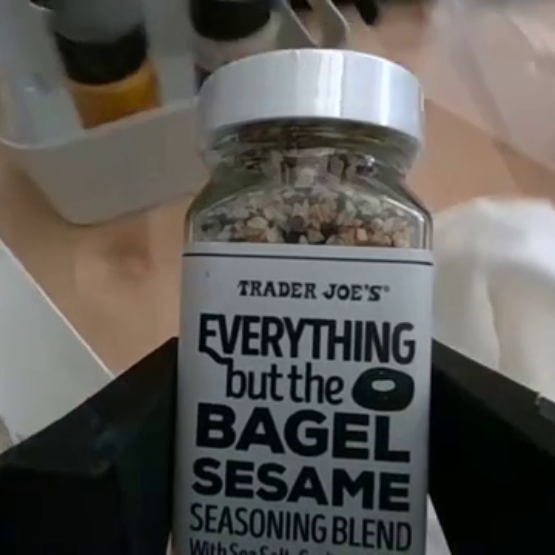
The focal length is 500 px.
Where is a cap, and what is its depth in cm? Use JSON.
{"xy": [312, 84], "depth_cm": 8.0}
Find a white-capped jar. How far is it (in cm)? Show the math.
Position in the image: (306, 355)
Endpoints: (182, 299), (430, 306)
Apparent size = sqrt((430 - 182)^2 + (306 - 299)^2) = 248 px
Physical size: about 4.0 cm
Depth = focal length * physical size / apparent size = 500 * 4.0 / 248 = 8.1 cm
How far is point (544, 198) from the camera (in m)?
0.321
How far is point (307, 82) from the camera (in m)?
0.080
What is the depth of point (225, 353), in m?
0.079
